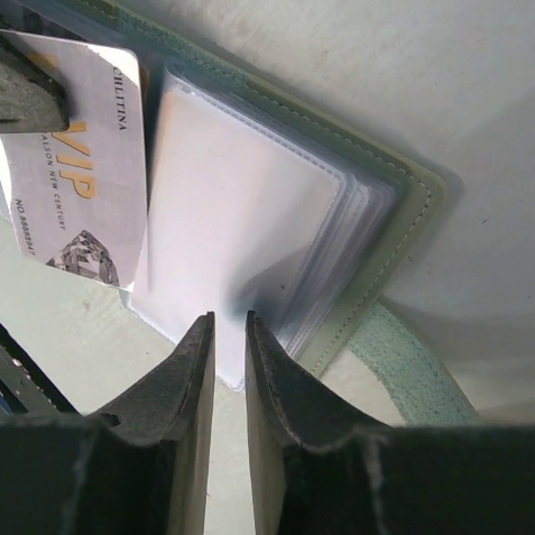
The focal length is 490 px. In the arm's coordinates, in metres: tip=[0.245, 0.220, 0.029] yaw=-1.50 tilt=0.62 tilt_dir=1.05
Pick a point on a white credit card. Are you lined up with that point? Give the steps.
White credit card: at (73, 173)
Where the gripper would land, going straight down: (258, 293)
Offset right in the picture ~ -0.055 m
Offset up in the picture ~ 0.039 m
Picture right, in the arm's axes = (cos(yaw), sin(yaw)) = (cos(-1.50), sin(-1.50)) = (0.071, -0.997)
Picture up, in the arm's axes = (-sin(yaw), cos(yaw)) = (0.997, 0.071)
Move = offset right * picture right + offset up * picture up = -0.055 * (0.071, -0.997) + 0.039 * (0.997, 0.071) = (0.035, 0.058) m
Target = tip + move = (0.245, 0.220) + (0.035, 0.058) = (0.280, 0.278) m
Length of the move = sqrt(0.035**2 + 0.058**2) = 0.068 m
Lined up (within 0.02 m)? 0.068 >= 0.02, so no
